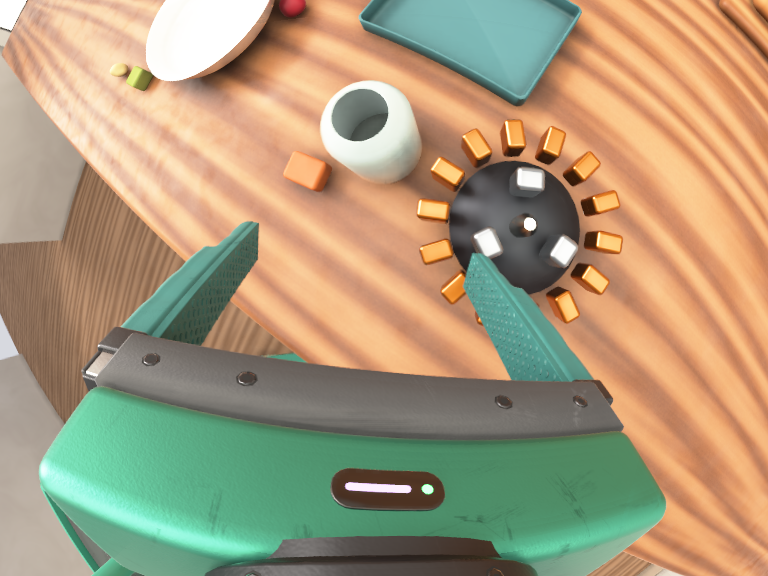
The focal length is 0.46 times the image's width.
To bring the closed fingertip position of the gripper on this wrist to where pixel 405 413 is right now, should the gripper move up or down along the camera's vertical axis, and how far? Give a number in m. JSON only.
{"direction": "down", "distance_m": 0.046}

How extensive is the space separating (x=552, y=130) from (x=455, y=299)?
13.7 centimetres

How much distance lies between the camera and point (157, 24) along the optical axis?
0.958 feet

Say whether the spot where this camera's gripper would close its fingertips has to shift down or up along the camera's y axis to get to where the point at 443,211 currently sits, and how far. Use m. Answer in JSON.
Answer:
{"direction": "up", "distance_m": 0.031}

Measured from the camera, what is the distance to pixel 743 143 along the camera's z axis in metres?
0.22

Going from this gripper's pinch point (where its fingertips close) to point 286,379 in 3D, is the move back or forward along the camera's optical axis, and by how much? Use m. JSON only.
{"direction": "back", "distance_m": 0.135}

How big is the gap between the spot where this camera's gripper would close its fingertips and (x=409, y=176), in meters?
0.13

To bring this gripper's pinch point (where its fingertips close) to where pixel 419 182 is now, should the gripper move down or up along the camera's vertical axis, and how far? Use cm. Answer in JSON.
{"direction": "up", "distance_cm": 7.4}

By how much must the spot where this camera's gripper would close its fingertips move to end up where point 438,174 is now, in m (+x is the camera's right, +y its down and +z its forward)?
(0.048, -0.056, 0.017)

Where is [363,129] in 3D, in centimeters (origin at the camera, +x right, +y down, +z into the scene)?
(-1.9, -14.6, 29.9)

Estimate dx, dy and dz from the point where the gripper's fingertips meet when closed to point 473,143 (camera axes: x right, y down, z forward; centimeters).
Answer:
(7.2, -7.8, 0.9)

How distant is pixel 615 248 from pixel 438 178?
0.442 ft

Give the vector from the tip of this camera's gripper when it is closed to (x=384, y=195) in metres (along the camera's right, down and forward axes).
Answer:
(0.012, -0.063, 0.100)

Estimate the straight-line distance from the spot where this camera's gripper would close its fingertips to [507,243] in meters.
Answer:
0.11

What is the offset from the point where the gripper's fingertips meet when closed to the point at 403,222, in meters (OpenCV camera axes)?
(0.029, -0.038, 0.100)

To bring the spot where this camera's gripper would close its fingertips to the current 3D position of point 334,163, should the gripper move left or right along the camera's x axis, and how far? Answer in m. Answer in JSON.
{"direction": "left", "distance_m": 0.035}

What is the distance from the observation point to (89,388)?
0.07 meters

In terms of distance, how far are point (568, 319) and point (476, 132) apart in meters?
0.14

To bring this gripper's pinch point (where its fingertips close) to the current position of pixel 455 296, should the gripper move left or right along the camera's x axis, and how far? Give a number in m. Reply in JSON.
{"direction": "right", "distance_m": 0.059}

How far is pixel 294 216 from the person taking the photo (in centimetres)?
32.6
